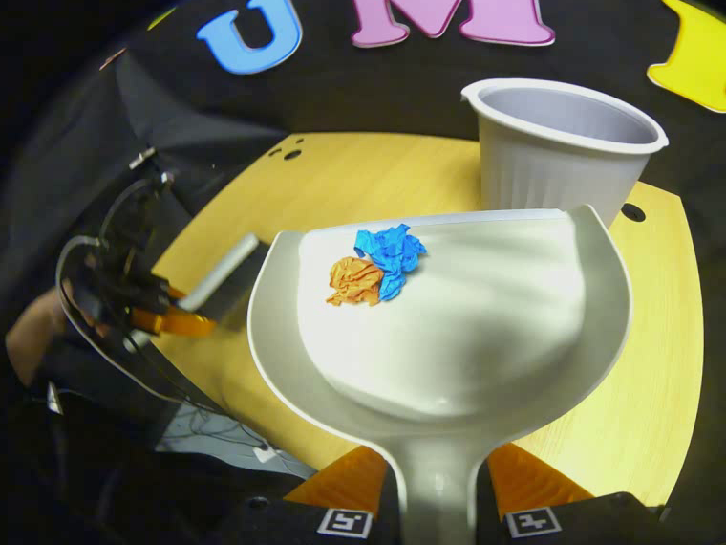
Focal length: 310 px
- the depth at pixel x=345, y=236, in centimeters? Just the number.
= 21.8
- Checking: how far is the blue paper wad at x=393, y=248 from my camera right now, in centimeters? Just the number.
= 19.3
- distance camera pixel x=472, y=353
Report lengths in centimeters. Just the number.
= 15.3
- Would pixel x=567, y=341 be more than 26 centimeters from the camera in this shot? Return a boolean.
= False
